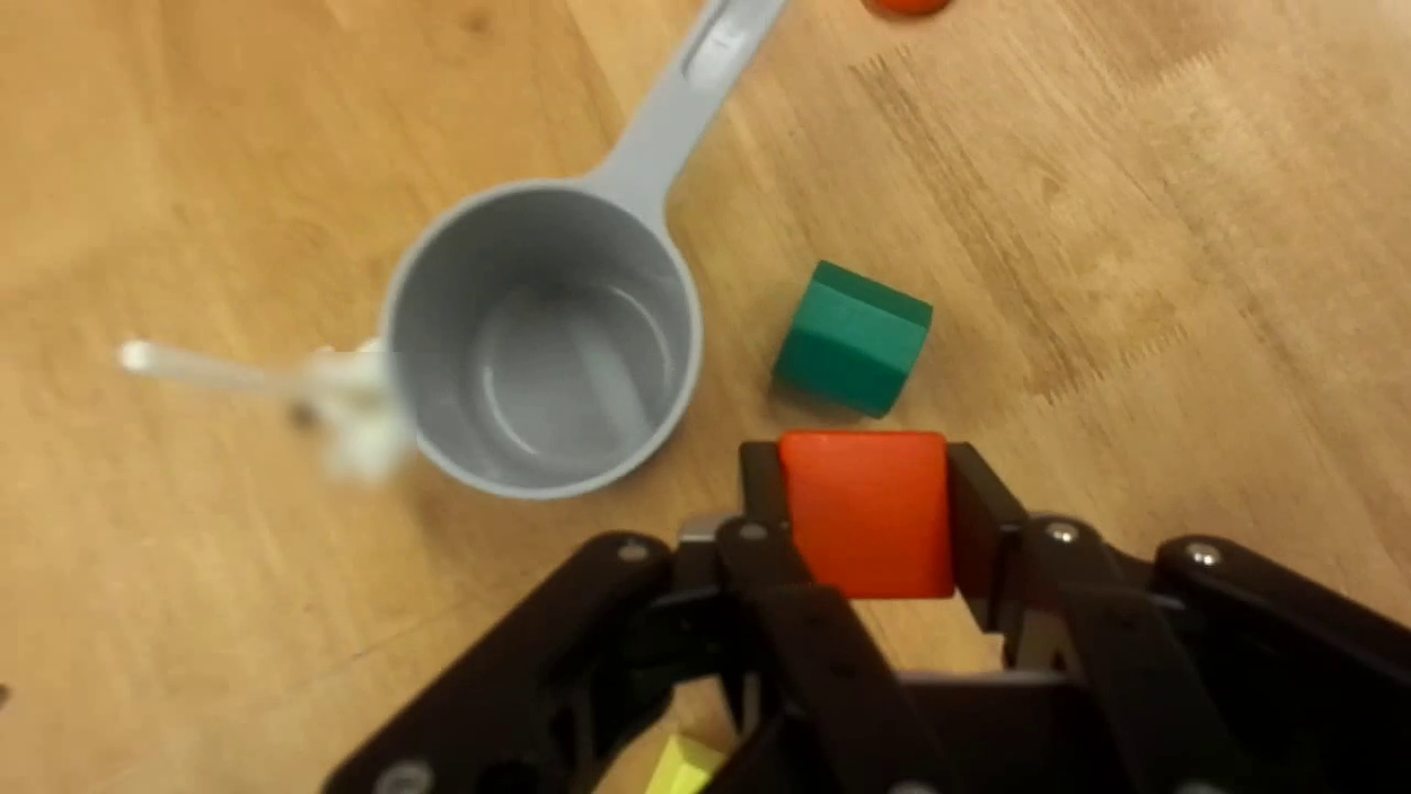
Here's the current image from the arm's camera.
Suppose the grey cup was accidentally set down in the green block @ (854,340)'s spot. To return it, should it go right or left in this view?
left
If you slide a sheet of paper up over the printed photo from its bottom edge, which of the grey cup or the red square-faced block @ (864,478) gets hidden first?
the red square-faced block
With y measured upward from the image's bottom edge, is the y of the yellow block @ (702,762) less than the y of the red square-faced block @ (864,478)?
yes
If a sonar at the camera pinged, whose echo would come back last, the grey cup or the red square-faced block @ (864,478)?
the grey cup
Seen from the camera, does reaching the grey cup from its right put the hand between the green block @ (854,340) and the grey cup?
yes
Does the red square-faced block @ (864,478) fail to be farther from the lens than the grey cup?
yes
